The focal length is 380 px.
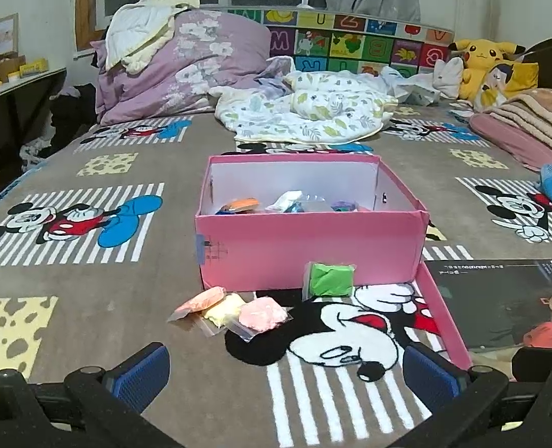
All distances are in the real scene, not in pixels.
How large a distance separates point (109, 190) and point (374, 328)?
61.5cm

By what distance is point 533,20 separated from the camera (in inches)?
56.75

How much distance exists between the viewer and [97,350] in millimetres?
375

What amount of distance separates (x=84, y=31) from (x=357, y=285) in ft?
6.38

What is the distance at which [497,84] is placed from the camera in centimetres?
148.8

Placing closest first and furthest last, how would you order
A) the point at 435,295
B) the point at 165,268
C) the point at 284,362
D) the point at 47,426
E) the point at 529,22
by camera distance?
the point at 47,426, the point at 284,362, the point at 435,295, the point at 165,268, the point at 529,22

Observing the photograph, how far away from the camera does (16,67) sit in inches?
61.34

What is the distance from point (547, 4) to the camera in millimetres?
1311

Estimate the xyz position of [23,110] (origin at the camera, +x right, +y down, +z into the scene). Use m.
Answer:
(-1.417, -0.666, 1.730)

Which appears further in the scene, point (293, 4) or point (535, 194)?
point (293, 4)

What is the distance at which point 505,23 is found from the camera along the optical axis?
1.68 metres

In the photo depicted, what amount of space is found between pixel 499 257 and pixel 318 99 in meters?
0.77

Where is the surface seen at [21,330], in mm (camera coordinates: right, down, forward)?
(-321, 126, 386)

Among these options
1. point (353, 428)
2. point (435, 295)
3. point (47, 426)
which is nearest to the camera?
point (47, 426)

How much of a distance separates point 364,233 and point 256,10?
5.365 ft

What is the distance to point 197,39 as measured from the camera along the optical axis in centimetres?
134.1

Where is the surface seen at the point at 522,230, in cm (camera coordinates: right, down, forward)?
(48.4, 0.4, 63.7)

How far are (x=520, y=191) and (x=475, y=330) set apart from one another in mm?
606

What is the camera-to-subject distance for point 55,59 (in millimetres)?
1672

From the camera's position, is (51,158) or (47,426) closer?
(47,426)

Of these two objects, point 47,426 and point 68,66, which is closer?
point 47,426

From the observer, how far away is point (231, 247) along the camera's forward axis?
17.50 inches

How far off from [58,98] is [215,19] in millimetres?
820
